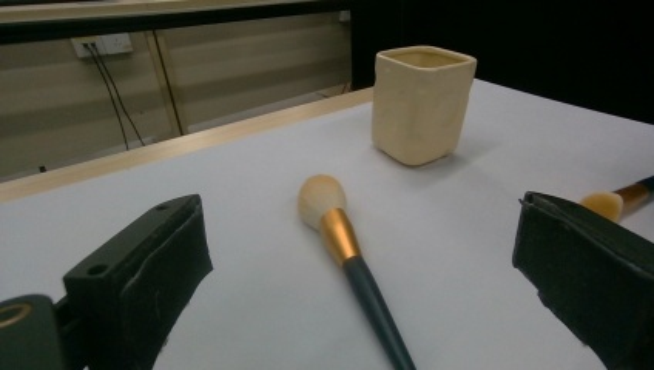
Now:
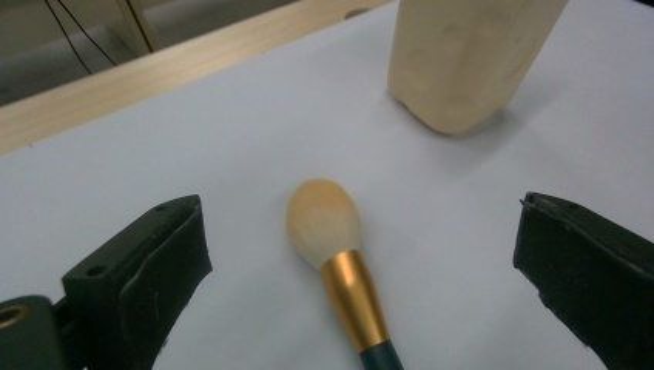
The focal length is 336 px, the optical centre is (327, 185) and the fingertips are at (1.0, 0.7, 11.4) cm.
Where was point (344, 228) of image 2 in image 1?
[335, 197]
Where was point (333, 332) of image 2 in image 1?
[324, 265]
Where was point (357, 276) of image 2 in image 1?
[341, 221]
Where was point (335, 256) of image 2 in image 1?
[327, 211]
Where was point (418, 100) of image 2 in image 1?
[391, 144]
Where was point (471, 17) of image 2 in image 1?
[412, 84]
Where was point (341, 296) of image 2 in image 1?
[329, 234]
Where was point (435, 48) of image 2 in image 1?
[396, 106]
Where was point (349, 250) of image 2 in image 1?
[336, 208]
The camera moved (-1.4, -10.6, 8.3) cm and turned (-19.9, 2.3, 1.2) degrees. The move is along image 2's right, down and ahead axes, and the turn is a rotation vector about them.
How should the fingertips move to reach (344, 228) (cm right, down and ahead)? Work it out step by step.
Match in image 1: (335, 197)
Lens distortion: small
With the camera's turn undone = (335, 197) rotated by (19.9, -2.3, -1.2) degrees = (320, 77)
Parallax in y = 77 − 228 = -151 px
Pixels from centre = 77 − 185 = -108 px
Depth = (focal length × move down − pixels from centre × move ahead) / parallax = (336 × (-10.6) − (-108) × 8.3) / (-151) = (-3561.6 − (-896.4)) / (-151) = -2665.2 / (-151) = 17.7 cm
Right of the camera = (x − centre x) × depth / focal length = (344 − 327) × 17.7 / 336 = 0.9 cm
Down from the camera = (y − centre y) × depth / focal length = (228 − 185) × 17.7 / 336 = 2.3 cm
Offset = (right, down, depth) − fingertips = (0.9, 2.3, 17.7) − (1.0, 0.7, 11.4) = (-0.1, 1.6, 6.3) cm
Between the fingers? no
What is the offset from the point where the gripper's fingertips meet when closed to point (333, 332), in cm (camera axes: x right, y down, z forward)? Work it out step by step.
Match in image 1: (324, 265)
Lens distortion: small
With the camera's turn undone = (324, 265) rotated by (19.9, -2.3, -1.2) degrees = (311, 147)
Parallax in y = 147 − 332 = -185 px
Pixels from centre = 147 − 185 = -38 px
Depth = (focal length × move down − pixels from centre × move ahead) / parallax = (336 × (-10.6) − (-38) × 8.3) / (-185) = (-3561.6 − (-315.4)) / (-185) = -3246.2 / (-185) = 17.5 cm
Right of the camera = (x − centre x) × depth / focal length = (333 − 327) × 17.5 / 336 = 0.3 cm
Down from the camera = (y − centre y) × depth / focal length = (332 − 185) × 17.5 / 336 = 7.7 cm
Offset = (right, down, depth) − fingertips = (0.3, 7.7, 17.5) − (1.0, 0.7, 11.4) = (-0.7, 7.0, 6.1) cm
Between the fingers? no
